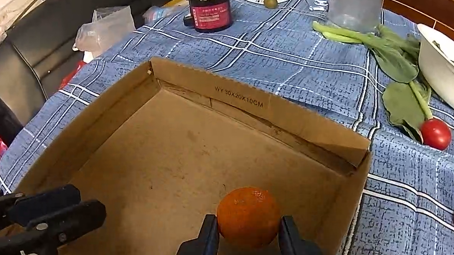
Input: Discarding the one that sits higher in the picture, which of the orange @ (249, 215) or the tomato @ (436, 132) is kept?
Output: the orange
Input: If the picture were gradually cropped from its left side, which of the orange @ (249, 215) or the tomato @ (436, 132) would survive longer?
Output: the tomato
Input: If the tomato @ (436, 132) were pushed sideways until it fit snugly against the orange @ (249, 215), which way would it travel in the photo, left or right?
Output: left
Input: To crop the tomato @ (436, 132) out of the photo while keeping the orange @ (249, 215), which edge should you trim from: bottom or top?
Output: top
